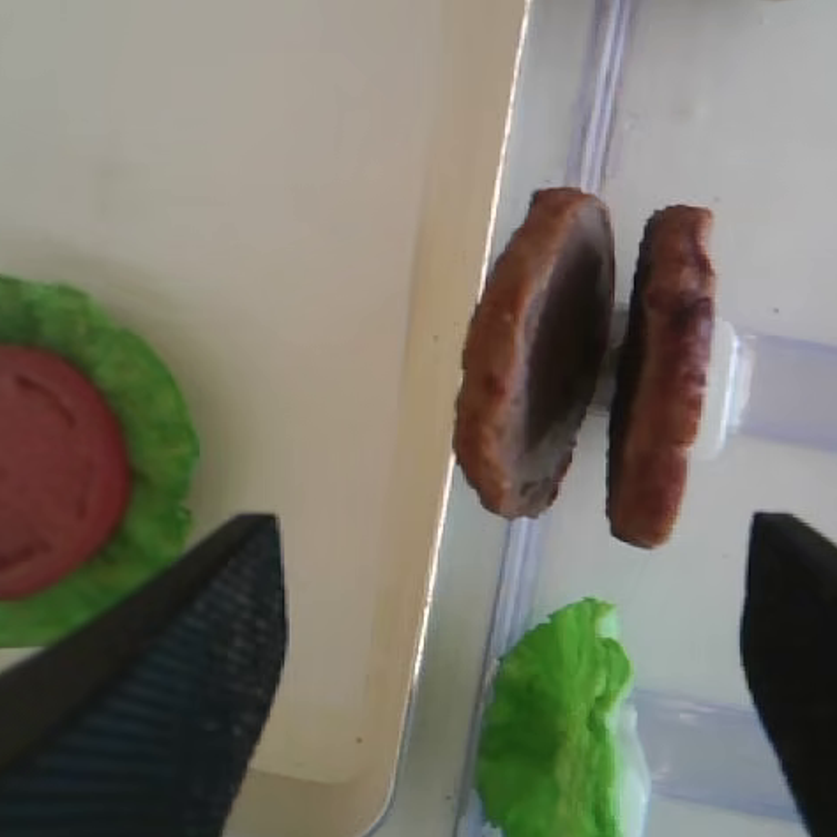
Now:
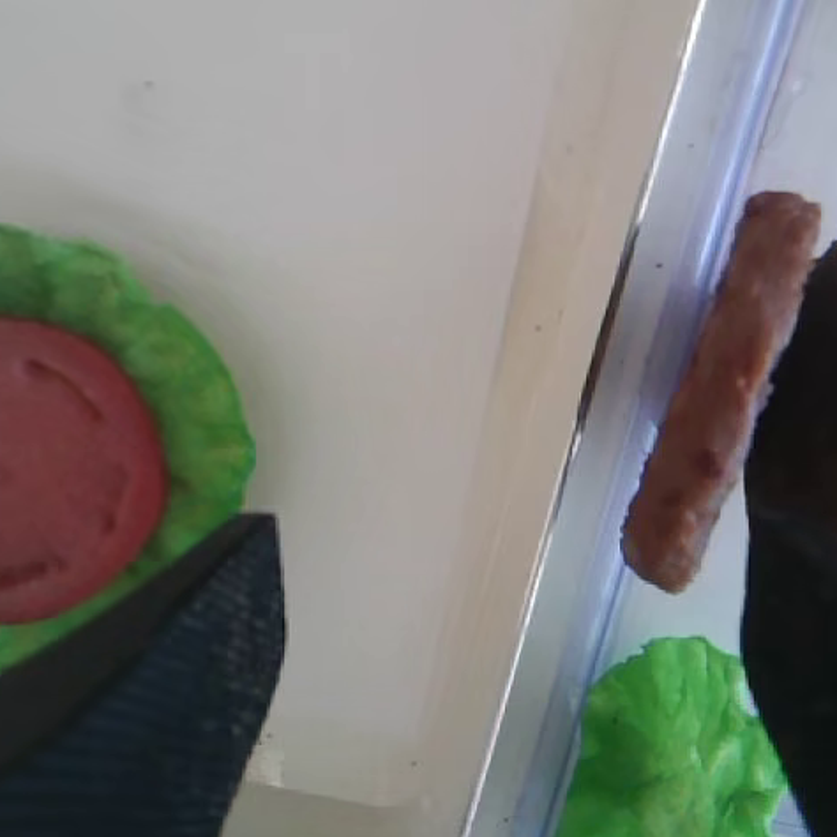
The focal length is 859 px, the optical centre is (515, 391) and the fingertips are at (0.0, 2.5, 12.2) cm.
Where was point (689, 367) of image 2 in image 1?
[476, 313]
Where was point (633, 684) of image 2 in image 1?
[542, 651]
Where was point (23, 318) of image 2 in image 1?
[14, 344]
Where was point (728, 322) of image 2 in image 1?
[500, 276]
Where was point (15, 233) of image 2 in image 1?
[9, 281]
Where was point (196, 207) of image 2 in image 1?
[155, 257]
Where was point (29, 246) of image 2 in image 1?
[19, 289]
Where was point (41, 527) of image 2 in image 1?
[29, 515]
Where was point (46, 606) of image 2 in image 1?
[34, 584]
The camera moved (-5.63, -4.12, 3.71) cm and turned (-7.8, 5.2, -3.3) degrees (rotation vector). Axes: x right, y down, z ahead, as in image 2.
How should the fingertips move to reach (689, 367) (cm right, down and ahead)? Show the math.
Match in image 1: (476, 313)
Lens distortion: small
With the camera's turn undone = (476, 313) rotated by (7.8, -5.2, 3.3) degrees = (404, 187)
Shift in x = 404 - 689 = -285 px
Pixels from centre = 404 - 515 = -111 px
Depth = (focal length * move right - pixels from centre * move ahead) / shift = (859 * (-5.63) - (-111) * 3.71) / (-285) = (-4836.17 - (-411.81)) / (-285) = -4424.36 / (-285) = 15.5 cm
Right of the camera = (x - centre x) * depth / focal length = (689 - 515) * 15.5 / 859 = 3.1 cm
Down from the camera = (y - centre y) * depth / focal length = (367 - 391) * 15.5 / 859 = -0.4 cm
Offset = (right, down, depth) - fingertips = (3.1, -0.4, 15.5) - (0.0, 2.5, 12.2) = (3.1, -2.9, 3.3) cm
If I closed now, would that point be between the fingertips? no
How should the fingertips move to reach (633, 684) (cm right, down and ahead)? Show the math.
Match in image 1: (542, 651)
Lens distortion: small
With the camera's turn undone = (542, 651) rotated by (7.8, -5.2, 3.3) degrees = (453, 527)
Shift in x = 453 - 633 = -180 px
Pixels from centre = 453 - 515 = -62 px
Depth = (focal length * move right - pixels from centre * move ahead) / shift = (859 * (-5.63) - (-62) * 3.71) / (-180) = (-4836.17 - (-230.02)) / (-180) = -4606.15 / (-180) = 25.6 cm
Right of the camera = (x - centre x) * depth / focal length = (633 - 515) * 25.6 / 859 = 3.5 cm
Down from the camera = (y - centre y) * depth / focal length = (684 - 391) * 25.6 / 859 = 8.7 cm
Offset = (right, down, depth) - fingertips = (3.5, 8.7, 25.6) - (0.0, 2.5, 12.2) = (3.5, 6.2, 13.4) cm
If I closed now, would that point be between the fingertips? no
